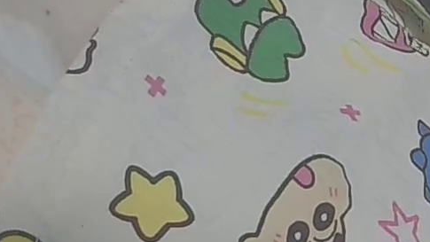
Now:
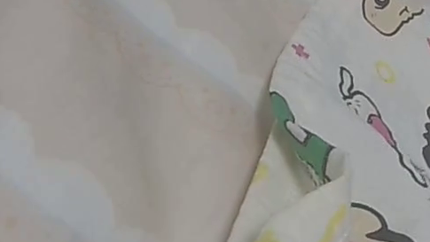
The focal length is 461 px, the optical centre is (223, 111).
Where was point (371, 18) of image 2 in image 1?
out of view
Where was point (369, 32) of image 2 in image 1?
out of view
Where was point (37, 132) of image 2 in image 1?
out of view
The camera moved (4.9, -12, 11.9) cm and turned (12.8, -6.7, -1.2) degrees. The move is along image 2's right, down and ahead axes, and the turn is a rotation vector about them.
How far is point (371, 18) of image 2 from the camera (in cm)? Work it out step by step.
Match in image 1: out of view, so can't triangulate
Depth by eye ≈ 20.8 cm
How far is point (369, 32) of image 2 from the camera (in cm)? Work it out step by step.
Match in image 1: out of view, so can't triangulate
Depth by eye ≈ 20.2 cm
